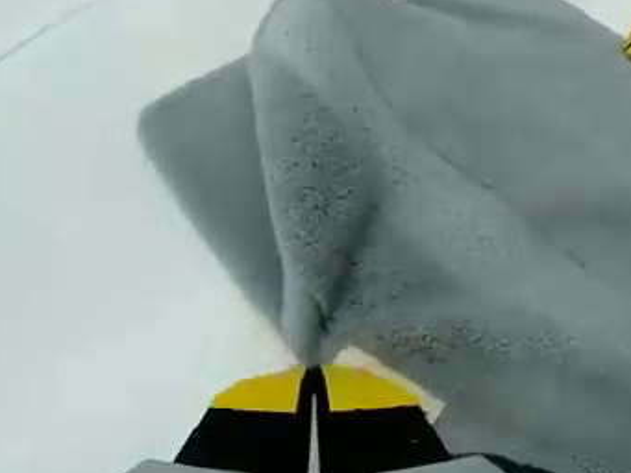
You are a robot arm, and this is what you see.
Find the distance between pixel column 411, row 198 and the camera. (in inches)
About 6.0 in.

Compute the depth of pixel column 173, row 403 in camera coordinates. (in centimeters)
About 13.1 cm.

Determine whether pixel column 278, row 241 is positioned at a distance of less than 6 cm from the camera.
No.

